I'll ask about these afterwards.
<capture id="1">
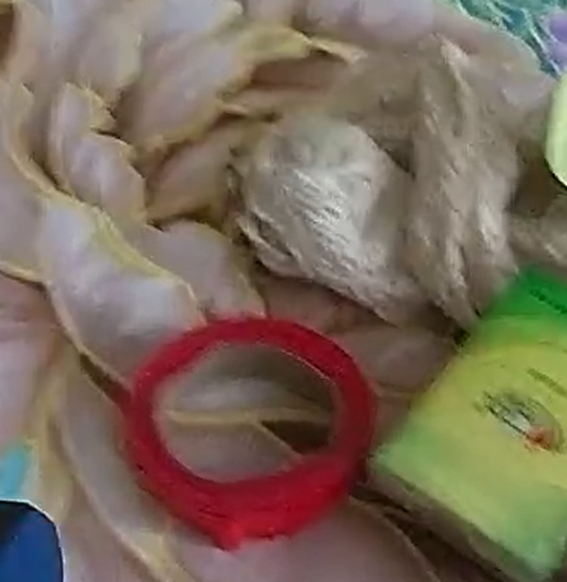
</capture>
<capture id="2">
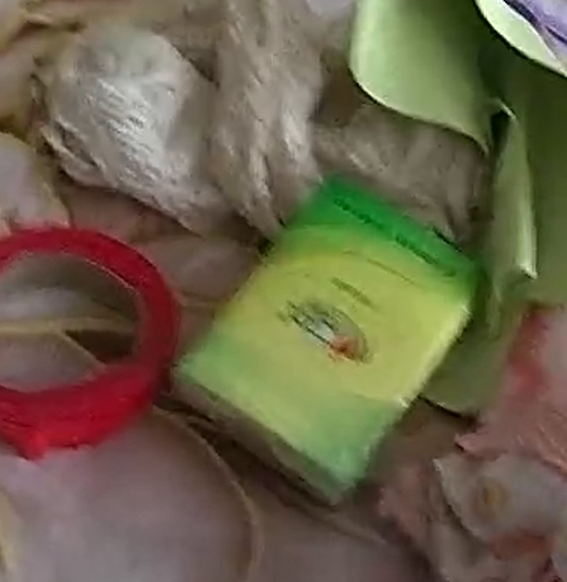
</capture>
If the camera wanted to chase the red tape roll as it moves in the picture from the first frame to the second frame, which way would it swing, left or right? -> Left.
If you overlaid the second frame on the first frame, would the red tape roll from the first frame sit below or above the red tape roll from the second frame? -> Below.
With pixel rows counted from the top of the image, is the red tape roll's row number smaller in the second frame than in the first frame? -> Yes.
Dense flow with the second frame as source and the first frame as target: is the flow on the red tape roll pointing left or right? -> Right.
